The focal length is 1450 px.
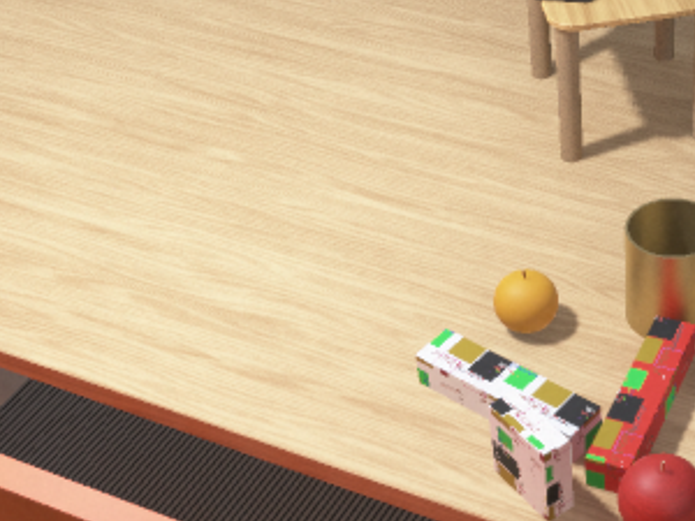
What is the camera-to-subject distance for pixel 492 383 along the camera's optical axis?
4.330 ft

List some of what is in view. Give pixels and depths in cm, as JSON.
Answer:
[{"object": "box", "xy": [531, 455], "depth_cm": 120.0}]

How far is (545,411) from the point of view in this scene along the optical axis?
1283 millimetres

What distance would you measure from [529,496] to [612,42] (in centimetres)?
76.0

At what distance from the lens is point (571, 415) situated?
1.275m

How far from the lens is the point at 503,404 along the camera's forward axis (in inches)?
48.50

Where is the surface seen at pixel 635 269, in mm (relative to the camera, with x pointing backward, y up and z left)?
(-1348, -8, -271)

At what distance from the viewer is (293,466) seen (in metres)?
1.358

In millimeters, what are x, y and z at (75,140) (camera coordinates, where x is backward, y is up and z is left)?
(-1782, 140, 315)

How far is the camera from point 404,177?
1645 millimetres

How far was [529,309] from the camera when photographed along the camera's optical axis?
138.1 cm

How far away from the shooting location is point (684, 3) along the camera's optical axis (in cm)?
151.3
